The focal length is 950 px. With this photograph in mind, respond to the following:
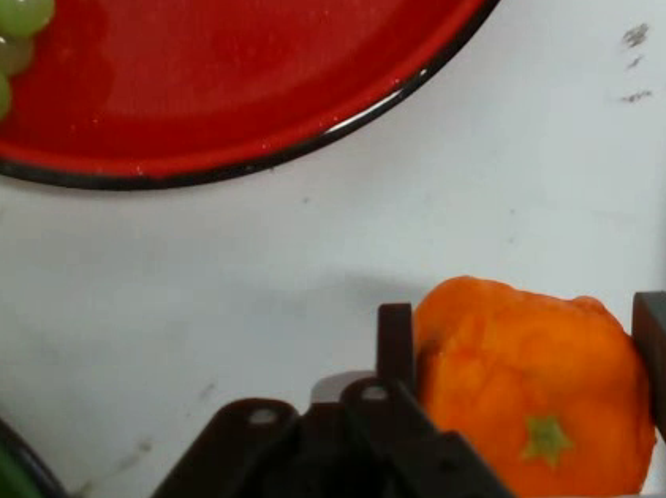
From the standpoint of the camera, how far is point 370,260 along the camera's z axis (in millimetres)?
280

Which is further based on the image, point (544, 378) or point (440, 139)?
point (440, 139)

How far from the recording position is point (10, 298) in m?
0.282

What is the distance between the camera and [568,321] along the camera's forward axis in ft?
0.594

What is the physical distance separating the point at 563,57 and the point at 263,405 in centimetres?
18.5

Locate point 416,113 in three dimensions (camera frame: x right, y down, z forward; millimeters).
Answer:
(25, -41, 288)

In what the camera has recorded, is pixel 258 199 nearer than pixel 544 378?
No

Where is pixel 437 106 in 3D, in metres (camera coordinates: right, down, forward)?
(0.032, -0.043, 0.288)

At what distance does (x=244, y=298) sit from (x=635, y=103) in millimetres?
131

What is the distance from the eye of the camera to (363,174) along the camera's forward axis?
285 millimetres

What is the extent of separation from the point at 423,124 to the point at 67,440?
13.7 cm

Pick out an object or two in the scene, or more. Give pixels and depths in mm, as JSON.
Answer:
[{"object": "orange mandarin", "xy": [537, 389], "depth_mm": 174}, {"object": "red plate", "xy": [261, 18], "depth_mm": 286}]

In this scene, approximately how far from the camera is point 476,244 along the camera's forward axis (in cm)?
28.0

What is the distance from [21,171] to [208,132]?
2.01 inches

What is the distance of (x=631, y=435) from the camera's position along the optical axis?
0.174 m

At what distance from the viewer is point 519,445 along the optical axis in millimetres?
172

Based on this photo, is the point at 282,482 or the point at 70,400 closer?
the point at 282,482

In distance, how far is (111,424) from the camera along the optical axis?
0.273 m
